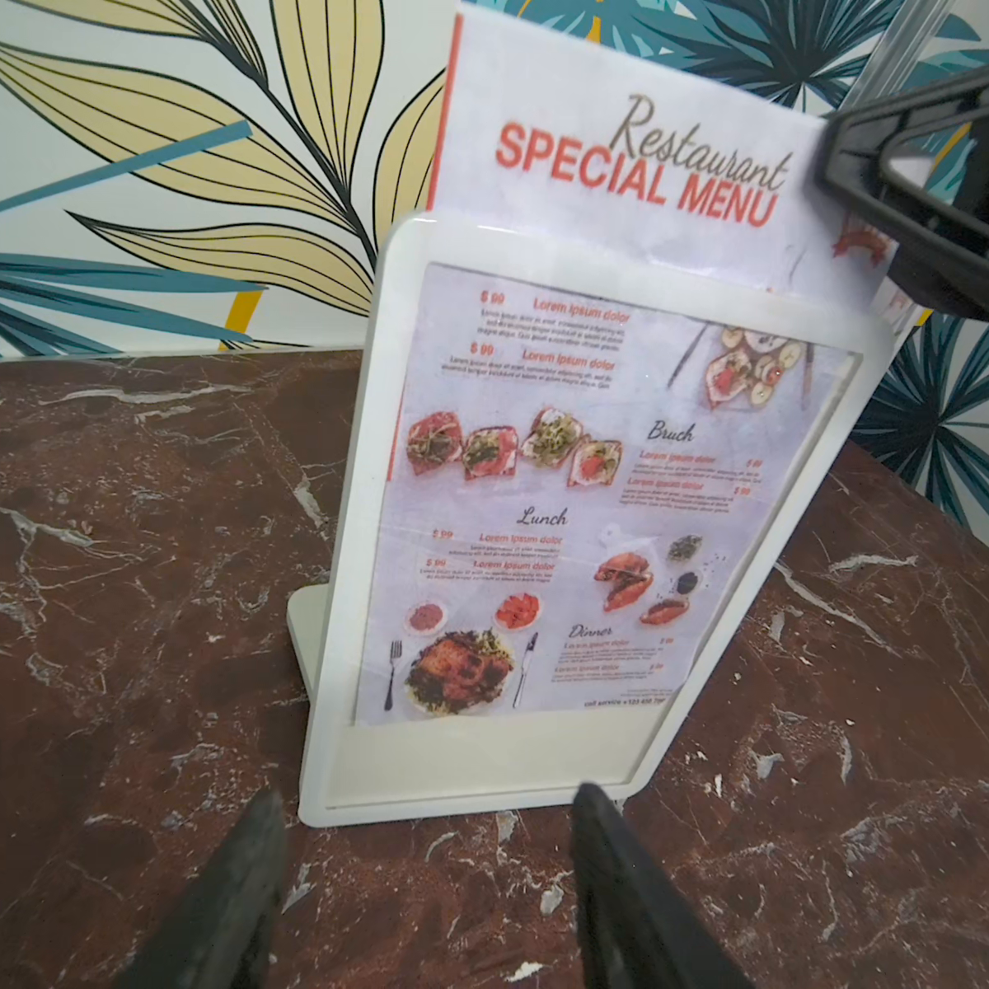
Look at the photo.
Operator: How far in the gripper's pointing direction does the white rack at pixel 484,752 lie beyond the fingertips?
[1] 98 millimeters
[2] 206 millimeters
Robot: 1
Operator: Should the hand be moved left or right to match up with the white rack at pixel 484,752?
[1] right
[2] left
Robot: 1
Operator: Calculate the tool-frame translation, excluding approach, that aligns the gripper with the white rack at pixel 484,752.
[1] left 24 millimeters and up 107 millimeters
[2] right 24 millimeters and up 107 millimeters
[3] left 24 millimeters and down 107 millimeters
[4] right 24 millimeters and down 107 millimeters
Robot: 4
